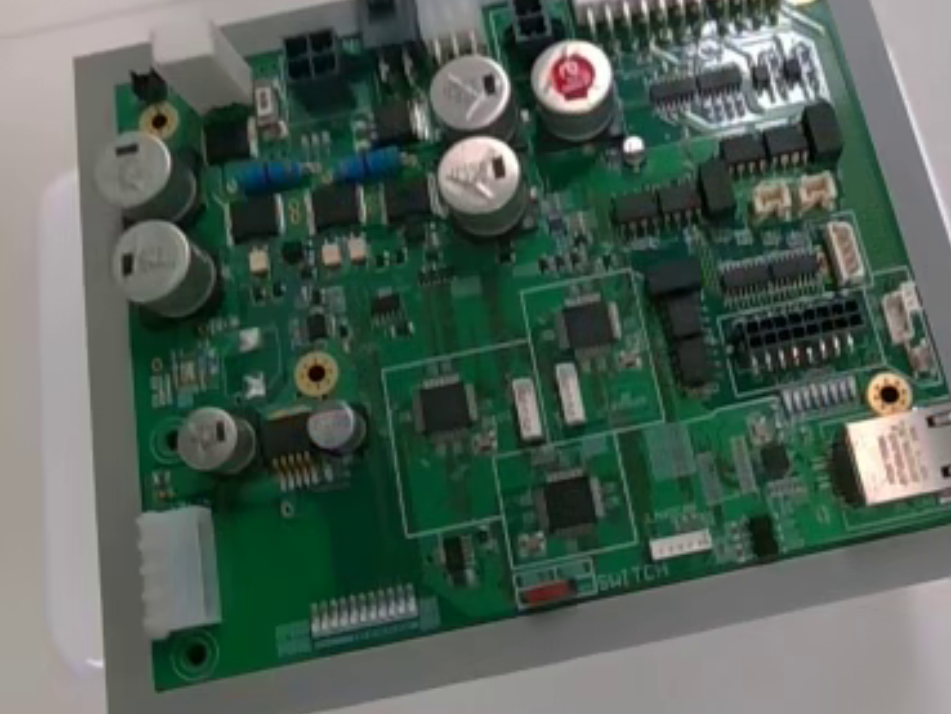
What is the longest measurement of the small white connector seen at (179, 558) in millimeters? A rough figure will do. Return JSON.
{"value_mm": 24}
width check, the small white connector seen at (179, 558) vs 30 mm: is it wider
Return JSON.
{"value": false}
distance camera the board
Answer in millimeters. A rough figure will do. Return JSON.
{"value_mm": 214}
